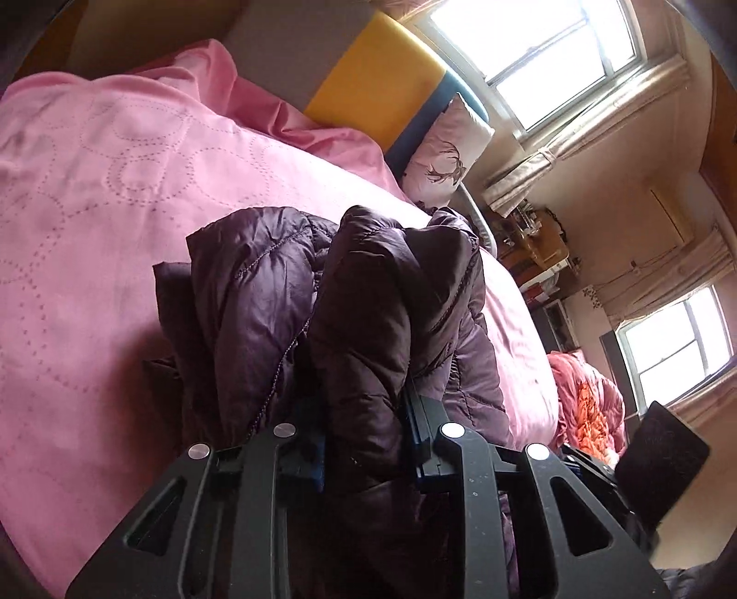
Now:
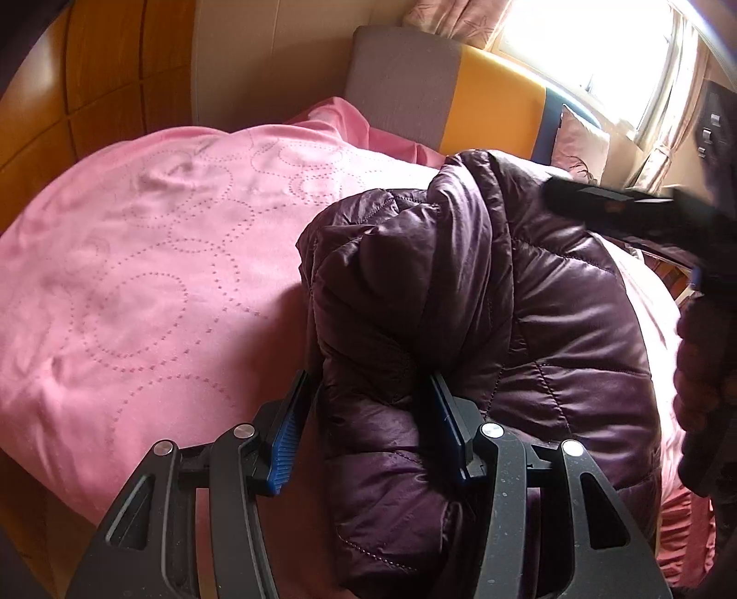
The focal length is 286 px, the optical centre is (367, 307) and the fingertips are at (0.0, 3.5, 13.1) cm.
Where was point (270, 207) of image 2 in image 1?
[82, 207]
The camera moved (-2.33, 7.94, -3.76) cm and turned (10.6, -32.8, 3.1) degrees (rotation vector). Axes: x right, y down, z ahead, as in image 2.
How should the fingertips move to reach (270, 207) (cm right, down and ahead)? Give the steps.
Same point in image 1: (82, 207)
Lens distortion: too large to triangulate
Depth ≈ 31.1 cm
Right of the camera ≈ -11.6 cm
Down from the camera ≈ -11.9 cm
Offset = (right, down, depth) − fingertips = (-11.6, -11.9, 31.1) − (0.0, 3.5, 13.1) = (-11.6, -15.4, 18.0) cm
If I closed now, would that point be between the fingertips? no
